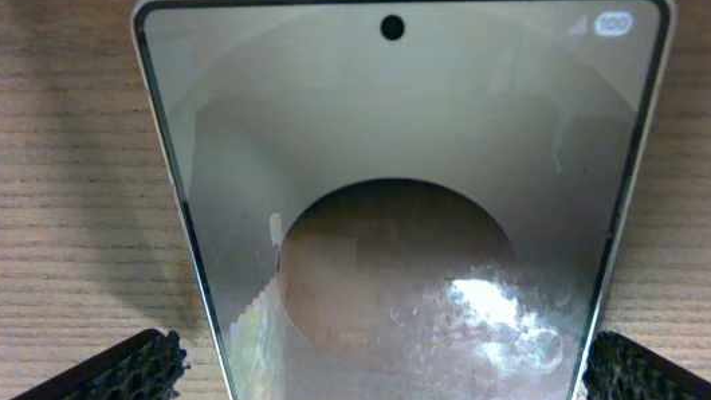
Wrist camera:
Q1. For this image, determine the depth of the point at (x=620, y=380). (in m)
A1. 0.08 meters

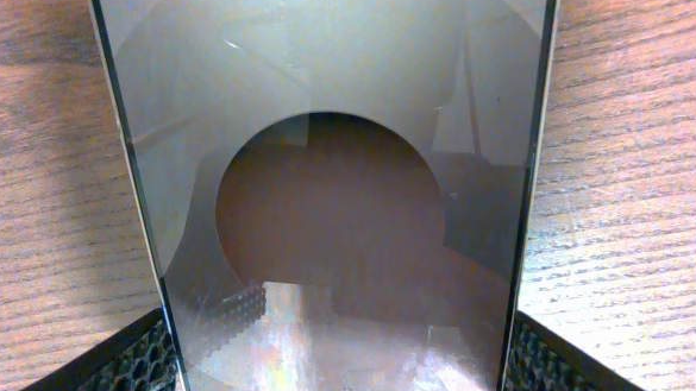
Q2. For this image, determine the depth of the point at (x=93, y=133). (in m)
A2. 0.08 meters

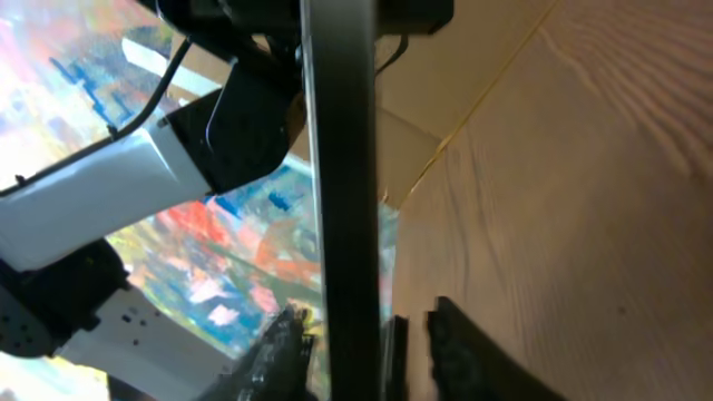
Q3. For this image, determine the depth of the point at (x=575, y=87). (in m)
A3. 0.43 meters

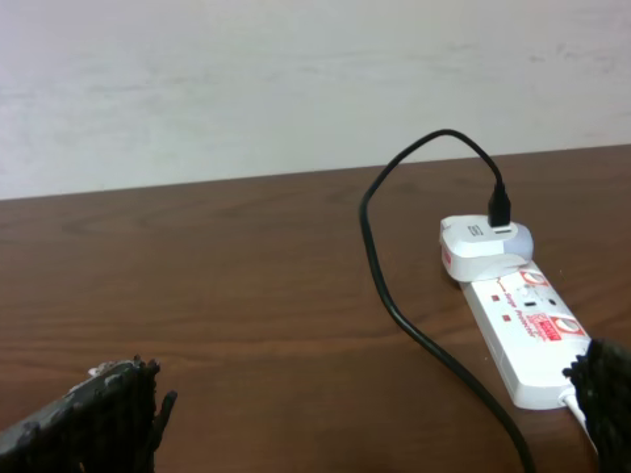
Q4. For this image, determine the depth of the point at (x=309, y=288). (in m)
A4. 0.39 meters

